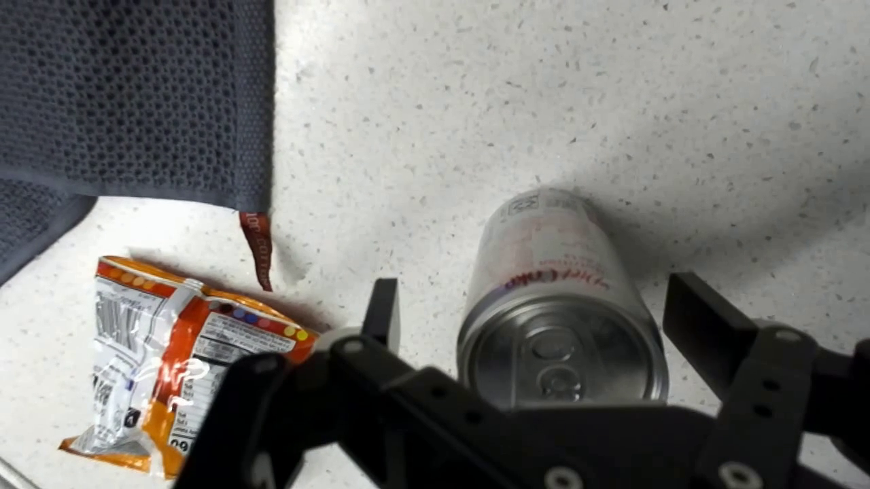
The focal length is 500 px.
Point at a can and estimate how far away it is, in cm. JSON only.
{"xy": [554, 292], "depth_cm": 12.3}
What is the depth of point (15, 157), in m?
0.239
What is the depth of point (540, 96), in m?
0.199
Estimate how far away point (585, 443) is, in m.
0.087
